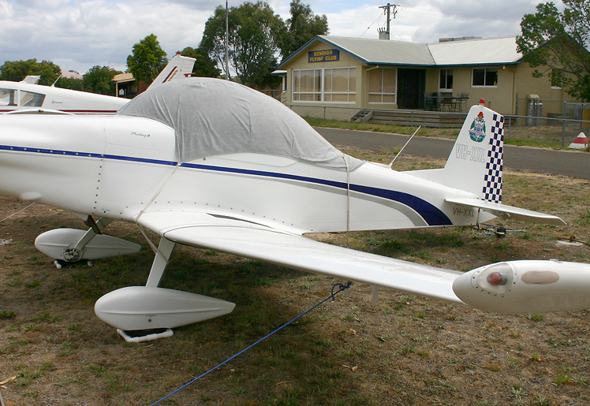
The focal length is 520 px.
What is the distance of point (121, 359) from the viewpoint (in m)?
4.01

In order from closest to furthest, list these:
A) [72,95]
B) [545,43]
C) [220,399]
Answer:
[220,399] < [72,95] < [545,43]

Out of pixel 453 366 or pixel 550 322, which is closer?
pixel 453 366

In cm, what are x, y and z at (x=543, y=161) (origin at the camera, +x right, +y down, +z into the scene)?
(717, -121, 1554)

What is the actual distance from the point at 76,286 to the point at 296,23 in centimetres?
5960

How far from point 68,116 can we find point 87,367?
2606 mm

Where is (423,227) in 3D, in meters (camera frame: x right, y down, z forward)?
(1.50, 0.29, 6.21)

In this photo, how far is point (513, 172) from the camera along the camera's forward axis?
13.4 metres

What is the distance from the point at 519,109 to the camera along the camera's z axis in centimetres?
2902

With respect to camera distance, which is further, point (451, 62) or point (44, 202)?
point (451, 62)

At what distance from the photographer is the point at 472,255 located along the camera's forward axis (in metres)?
6.77

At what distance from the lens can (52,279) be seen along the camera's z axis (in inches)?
224

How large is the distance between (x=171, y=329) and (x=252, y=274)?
1693 mm

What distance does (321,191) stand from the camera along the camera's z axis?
552 centimetres

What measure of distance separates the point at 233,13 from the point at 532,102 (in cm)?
3856

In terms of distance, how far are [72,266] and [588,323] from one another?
545cm

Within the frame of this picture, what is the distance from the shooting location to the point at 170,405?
11.3 feet

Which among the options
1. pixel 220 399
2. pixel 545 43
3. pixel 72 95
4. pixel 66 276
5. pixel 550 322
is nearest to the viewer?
pixel 220 399

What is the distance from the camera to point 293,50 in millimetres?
58617

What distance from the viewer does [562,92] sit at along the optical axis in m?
30.4

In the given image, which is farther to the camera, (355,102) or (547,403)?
(355,102)

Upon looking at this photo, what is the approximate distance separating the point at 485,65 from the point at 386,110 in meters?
5.85

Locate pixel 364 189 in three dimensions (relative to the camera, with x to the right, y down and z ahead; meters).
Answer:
(0.75, -0.15, 5.71)
